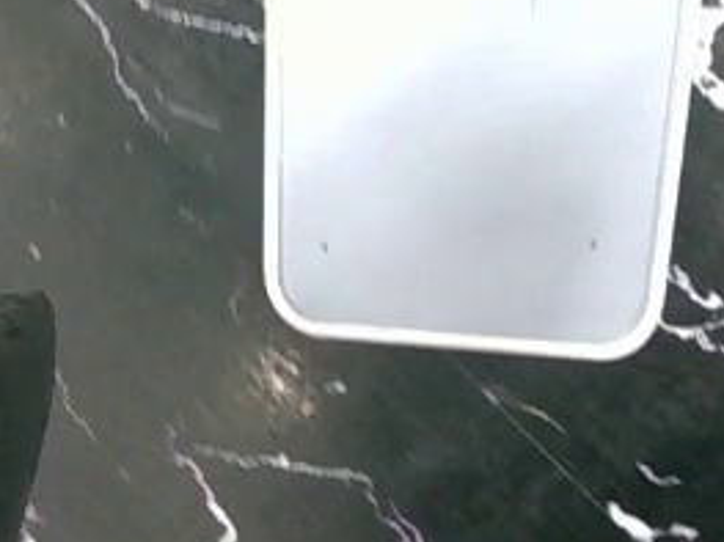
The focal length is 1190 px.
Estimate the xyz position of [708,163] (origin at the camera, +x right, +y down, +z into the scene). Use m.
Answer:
(0.064, -0.020, 0.215)

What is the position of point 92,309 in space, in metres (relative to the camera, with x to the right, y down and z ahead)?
(-0.054, 0.007, 0.243)

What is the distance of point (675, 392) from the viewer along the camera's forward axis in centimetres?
23.3

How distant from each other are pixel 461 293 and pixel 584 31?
0.183ft

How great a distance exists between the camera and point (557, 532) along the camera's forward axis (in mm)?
250

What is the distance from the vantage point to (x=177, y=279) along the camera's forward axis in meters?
0.24

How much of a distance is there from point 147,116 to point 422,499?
0.316 feet

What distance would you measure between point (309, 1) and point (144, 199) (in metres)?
0.05

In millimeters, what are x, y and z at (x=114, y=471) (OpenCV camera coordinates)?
(-52, 42, 258)

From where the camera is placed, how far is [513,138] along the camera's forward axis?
217 millimetres

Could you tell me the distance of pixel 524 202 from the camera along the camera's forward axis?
0.22 metres

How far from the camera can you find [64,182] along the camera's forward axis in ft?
0.76

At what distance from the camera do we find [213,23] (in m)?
0.22

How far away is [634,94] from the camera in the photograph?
211mm

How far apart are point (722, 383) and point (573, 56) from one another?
72 millimetres

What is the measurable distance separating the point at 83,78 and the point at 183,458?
8.2 cm

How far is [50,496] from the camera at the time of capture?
0.861 ft
